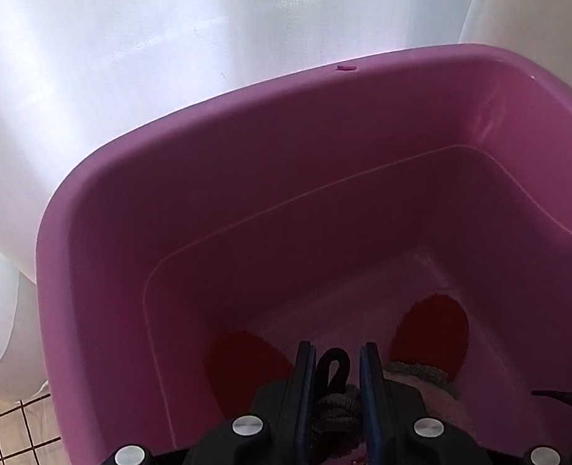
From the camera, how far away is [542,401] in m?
0.220

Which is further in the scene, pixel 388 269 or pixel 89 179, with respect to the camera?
pixel 388 269

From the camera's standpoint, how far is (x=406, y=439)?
69 millimetres

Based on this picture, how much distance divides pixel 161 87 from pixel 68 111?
49 mm

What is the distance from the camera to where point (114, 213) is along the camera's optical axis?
0.151m

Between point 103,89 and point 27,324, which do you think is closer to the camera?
point 103,89

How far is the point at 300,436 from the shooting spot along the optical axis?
73mm

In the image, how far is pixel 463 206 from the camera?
0.235 metres

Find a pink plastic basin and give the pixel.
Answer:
(188,190)

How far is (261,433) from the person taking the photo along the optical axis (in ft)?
0.236

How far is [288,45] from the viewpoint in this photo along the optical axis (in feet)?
0.570

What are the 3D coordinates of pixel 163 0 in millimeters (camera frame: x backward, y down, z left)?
(-133, -97, 54)

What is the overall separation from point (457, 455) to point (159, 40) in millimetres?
181

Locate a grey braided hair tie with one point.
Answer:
(338,411)

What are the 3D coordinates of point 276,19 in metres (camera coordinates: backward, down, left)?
(-0.160, -0.100, 0.008)

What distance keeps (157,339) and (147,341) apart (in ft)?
0.039

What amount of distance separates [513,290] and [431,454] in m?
0.205

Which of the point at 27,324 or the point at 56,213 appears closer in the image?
the point at 56,213

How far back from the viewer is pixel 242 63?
17.3cm
